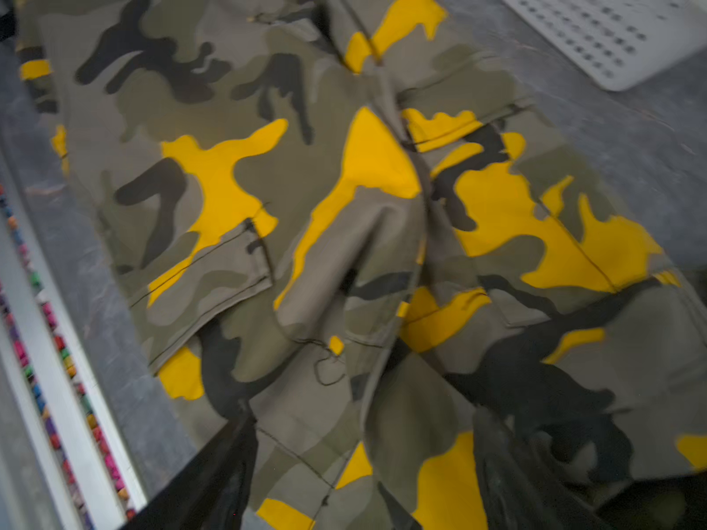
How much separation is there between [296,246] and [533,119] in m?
0.225

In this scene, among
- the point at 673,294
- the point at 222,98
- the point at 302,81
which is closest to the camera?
the point at 673,294

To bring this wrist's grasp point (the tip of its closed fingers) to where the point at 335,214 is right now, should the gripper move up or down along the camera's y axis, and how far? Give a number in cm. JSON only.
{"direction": "up", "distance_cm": 8.0}

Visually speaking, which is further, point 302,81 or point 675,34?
point 675,34

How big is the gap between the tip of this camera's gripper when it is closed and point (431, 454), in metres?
0.103

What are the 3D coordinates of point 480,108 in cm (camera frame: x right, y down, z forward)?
(10.9, -12.5, 24.6)

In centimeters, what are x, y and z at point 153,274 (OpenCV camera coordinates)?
(-16.3, 0.7, 24.8)

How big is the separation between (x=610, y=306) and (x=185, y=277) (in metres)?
0.300

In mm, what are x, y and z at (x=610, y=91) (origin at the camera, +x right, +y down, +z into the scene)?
(233, -147, 256)

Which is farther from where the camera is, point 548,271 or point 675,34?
point 675,34

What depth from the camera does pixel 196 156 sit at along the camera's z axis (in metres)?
0.250

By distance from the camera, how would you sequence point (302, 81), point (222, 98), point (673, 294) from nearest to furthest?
point (673, 294)
point (302, 81)
point (222, 98)

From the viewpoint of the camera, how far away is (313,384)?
0.232m

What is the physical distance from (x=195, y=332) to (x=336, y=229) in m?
0.131

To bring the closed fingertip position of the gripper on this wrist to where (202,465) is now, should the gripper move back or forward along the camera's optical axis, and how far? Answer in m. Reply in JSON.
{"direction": "back", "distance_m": 0.022}

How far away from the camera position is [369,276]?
0.616 feet

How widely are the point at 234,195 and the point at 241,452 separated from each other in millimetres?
196

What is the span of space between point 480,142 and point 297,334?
0.203 meters

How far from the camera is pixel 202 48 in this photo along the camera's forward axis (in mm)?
251

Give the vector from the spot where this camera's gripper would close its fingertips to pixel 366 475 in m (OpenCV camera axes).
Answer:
(0.007, 0.092, 0.119)

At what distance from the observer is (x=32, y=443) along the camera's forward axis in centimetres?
23.7

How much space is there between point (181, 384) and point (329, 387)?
108mm

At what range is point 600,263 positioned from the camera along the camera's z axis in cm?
19.7

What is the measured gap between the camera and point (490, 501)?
7.9 cm

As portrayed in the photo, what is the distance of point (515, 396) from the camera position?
178 millimetres

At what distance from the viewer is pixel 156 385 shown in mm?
240
